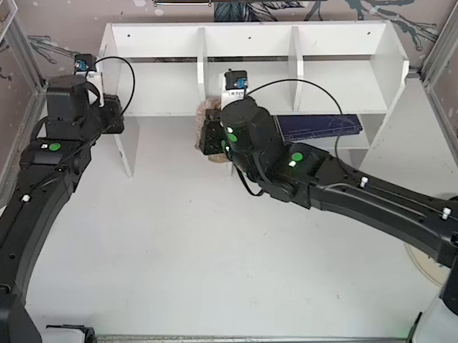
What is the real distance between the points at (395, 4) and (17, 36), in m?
1.040
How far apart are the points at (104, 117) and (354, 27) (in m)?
0.526
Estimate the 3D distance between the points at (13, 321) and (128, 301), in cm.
46.6
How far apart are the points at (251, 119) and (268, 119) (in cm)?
2.9
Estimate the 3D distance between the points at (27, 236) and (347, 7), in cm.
99.1
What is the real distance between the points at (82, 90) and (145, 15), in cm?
55.8
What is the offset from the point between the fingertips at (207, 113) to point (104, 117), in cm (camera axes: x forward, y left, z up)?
-6.8, 17.9, -0.7
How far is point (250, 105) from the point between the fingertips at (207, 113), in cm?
20.8
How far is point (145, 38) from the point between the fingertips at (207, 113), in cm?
21.1
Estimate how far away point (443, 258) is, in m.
0.462
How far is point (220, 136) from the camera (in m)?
0.683
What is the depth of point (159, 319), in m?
0.806
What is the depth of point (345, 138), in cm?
92.6
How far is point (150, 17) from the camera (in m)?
1.141
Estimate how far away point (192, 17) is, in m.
1.162
